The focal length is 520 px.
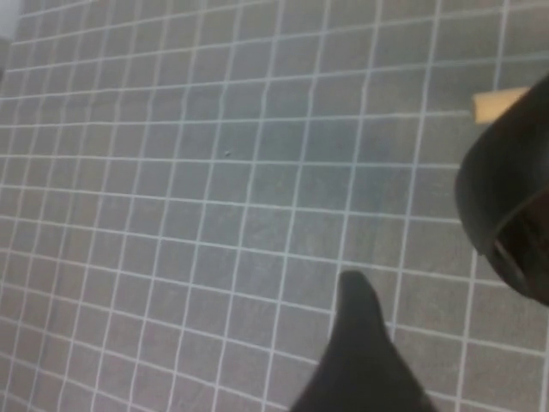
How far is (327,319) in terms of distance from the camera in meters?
0.401

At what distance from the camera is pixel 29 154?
0.658 meters

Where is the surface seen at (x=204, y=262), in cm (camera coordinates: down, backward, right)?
(4.7, -47.6, -5.8)

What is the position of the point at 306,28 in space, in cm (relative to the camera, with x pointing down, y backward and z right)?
(-16.3, -46.4, 3.5)

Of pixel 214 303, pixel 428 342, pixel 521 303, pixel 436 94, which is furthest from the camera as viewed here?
pixel 214 303

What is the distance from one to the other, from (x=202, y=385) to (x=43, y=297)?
248 mm

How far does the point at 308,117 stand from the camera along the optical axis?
44.5 centimetres

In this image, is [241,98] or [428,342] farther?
[241,98]

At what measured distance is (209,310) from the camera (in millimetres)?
463

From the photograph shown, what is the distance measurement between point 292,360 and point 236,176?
17.0cm

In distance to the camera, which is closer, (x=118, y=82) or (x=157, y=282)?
(x=157, y=282)

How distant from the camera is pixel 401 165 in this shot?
39.3cm

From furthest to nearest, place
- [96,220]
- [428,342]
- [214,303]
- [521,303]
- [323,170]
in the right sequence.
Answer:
[96,220] → [214,303] → [323,170] → [428,342] → [521,303]

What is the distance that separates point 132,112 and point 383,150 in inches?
11.61

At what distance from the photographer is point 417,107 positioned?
0.394 m

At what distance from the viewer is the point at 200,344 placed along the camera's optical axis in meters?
0.461

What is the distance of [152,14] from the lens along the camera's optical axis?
58.0 centimetres

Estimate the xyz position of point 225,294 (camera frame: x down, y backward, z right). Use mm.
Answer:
(73, -457, -37)

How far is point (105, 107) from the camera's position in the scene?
593mm

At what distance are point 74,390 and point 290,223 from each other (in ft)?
0.972

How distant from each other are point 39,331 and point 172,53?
0.341 m

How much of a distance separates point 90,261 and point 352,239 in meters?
0.302
